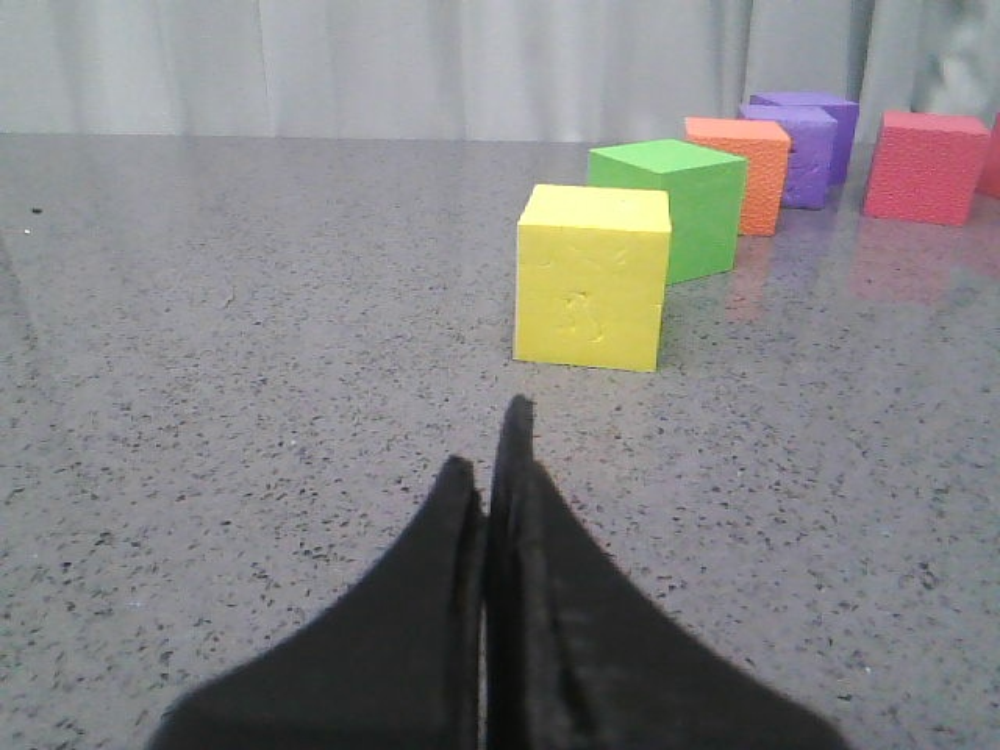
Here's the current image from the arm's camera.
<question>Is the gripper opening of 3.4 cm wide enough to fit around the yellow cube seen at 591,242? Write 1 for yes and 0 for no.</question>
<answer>0</answer>
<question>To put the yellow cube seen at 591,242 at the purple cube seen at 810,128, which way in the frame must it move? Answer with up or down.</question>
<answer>up</answer>
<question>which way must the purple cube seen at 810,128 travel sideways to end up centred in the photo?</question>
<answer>left</answer>
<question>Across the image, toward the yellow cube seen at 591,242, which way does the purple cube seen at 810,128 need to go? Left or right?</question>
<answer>left</answer>
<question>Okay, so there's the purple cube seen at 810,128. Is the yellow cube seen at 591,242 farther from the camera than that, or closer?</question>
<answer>closer</answer>
